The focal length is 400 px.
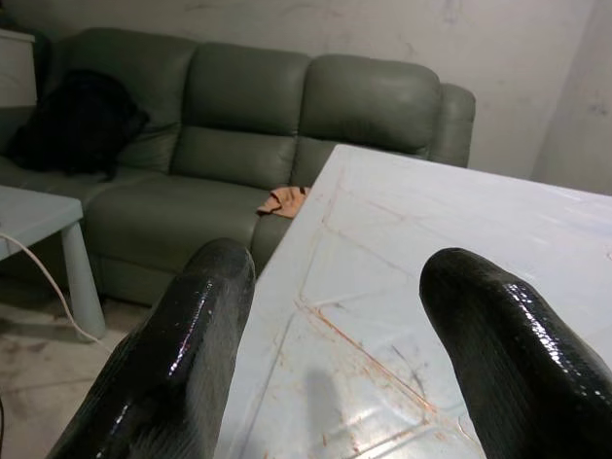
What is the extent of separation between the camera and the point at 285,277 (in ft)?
1.04

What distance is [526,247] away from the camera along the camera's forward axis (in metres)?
0.45

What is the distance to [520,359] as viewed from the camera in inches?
2.49

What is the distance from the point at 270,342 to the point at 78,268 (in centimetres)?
101.9

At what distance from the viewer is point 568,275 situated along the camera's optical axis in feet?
1.28

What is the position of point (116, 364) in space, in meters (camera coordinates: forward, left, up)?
(0.061, 0.029, -0.021)

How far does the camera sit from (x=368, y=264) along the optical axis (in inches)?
14.09

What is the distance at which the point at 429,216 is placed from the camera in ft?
1.65

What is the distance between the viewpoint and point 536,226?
52.6cm

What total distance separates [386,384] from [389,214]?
0.29 metres

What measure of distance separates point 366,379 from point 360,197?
33.7 centimetres

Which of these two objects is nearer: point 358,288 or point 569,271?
point 358,288

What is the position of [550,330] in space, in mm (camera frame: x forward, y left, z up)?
(65, -40, -17)

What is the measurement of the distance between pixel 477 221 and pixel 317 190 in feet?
0.70

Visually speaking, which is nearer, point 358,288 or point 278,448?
point 278,448

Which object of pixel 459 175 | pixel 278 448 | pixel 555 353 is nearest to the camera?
pixel 555 353

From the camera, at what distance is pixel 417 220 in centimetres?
48.6
